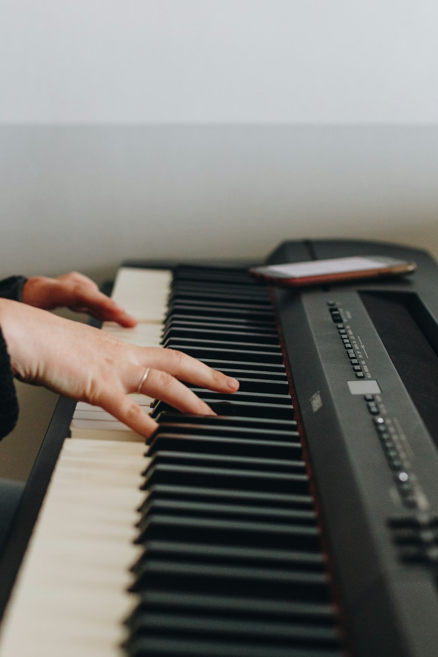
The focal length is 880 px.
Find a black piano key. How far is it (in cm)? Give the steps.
Pixel: (234, 629)
Edges: (129, 621), (338, 637)
Apparent size = sqrt((338 - 129)**2 + (637 - 621)**2) = 210 px
True size ~ 9.8 cm
Depth = focal length * true size / apparent size = 880 * 9.8 / 210 = 41.1 cm
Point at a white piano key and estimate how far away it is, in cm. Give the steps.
Pixel: (132, 397)
Edges: (76, 407), (153, 398)
Apparent size = sqrt((153 - 76)**2 + (407 - 398)**2) = 78 px
True size ~ 4.8 cm
Depth = focal length * true size / apparent size = 880 * 4.8 / 78 = 54.2 cm
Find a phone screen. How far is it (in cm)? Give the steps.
Pixel: (326, 266)
Edges: (266, 268), (386, 261)
Apparent size = sqrt((386 - 266)**2 + (268 - 261)**2) = 120 px
True size ~ 9.1 cm
Depth = focal length * true size / apparent size = 880 * 9.1 / 120 = 66.7 cm
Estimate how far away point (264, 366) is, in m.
0.568
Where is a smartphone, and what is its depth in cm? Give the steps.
Pixel: (332, 270)
Edges: (249, 273), (415, 265)
Apparent size = sqrt((415 - 249)**2 + (273 - 265)**2) = 166 px
True size ~ 12.3 cm
Depth = focal length * true size / apparent size = 880 * 12.3 / 166 = 65.2 cm
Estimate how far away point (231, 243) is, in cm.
77.2
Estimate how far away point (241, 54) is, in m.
0.702
